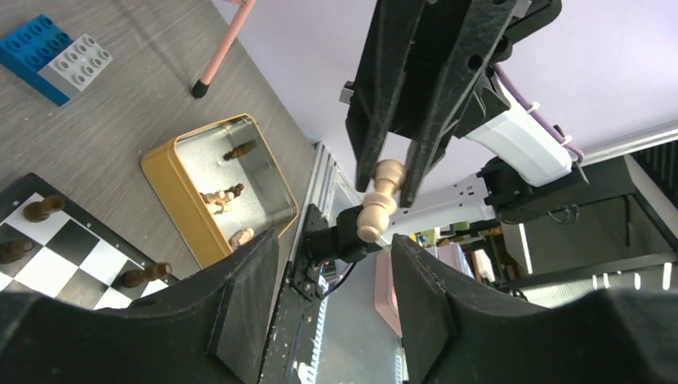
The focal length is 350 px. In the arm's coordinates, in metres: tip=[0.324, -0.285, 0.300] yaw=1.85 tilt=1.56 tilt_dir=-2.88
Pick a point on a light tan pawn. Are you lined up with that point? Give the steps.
Light tan pawn: pixel (380, 206)
Going straight down, the gripper lands at: (331, 235)
Error right in the image ~ 0.006 m
Error up in the image ~ 0.012 m
Image right, in the arm's axes = (cos(yaw), sin(yaw)) = (cos(1.85), sin(1.85)) = (-0.276, 0.961)
Image up, in the arm's axes = (-sin(yaw), cos(yaw)) = (-0.961, -0.276)
Move = error right * image right + error up * image up = 0.006 * (-0.276, 0.961) + 0.012 * (-0.961, -0.276) = (-0.013, 0.002) m
New position = tip + move = (0.324, -0.285) + (-0.013, 0.002) = (0.311, -0.283) m
Distance to move = sqrt((-0.013)**2 + 0.002**2) = 0.013 m
Lined up (within 0.02 m)? 0.013 < 0.02, so yes
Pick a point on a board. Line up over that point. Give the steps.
Board: pixel (73, 266)
Going straight down, the gripper lands at: (331, 235)
Error right in the image ~ 0.002 m
Error up in the image ~ 0.059 m, ignoring height (the point only appears below the landing spot because of the viewpoint)
Image right, in the arm's axes = (cos(yaw), sin(yaw)) = (cos(1.85), sin(1.85)) = (-0.276, 0.961)
Image up, in the arm's axes = (-sin(yaw), cos(yaw)) = (-0.961, -0.276)
Move = error right * image right + error up * image up = 0.002 * (-0.276, 0.961) + 0.059 * (-0.961, -0.276) = (-0.057, -0.014) m
New position = tip + move = (0.324, -0.285) + (-0.057, -0.014) = (0.267, -0.299) m
Distance to move = sqrt((-0.057)**2 + (-0.014)**2) = 0.059 m
Lined up to begin with (within 0.02 m)? 0.059 >= 0.02, so no
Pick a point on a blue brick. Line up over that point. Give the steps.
Blue brick: pixel (33, 44)
Going straight down, the gripper lands at: (331, 235)
Error right in the image ~ -0.119 m
Error up in the image ~ 0.232 m
Image right, in the arm's axes = (cos(yaw), sin(yaw)) = (cos(1.85), sin(1.85)) = (-0.276, 0.961)
Image up, in the arm's axes = (-sin(yaw), cos(yaw)) = (-0.961, -0.276)
Move = error right * image right + error up * image up = -0.119 * (-0.276, 0.961) + 0.232 * (-0.961, -0.276) = (-0.190, -0.178) m
New position = tip + move = (0.324, -0.285) + (-0.190, -0.178) = (0.134, -0.463) m
Distance to move = sqrt((-0.190)**2 + (-0.178)**2) = 0.260 m
Lined up to begin with (within 0.02 m)? 0.260 >= 0.02, so no
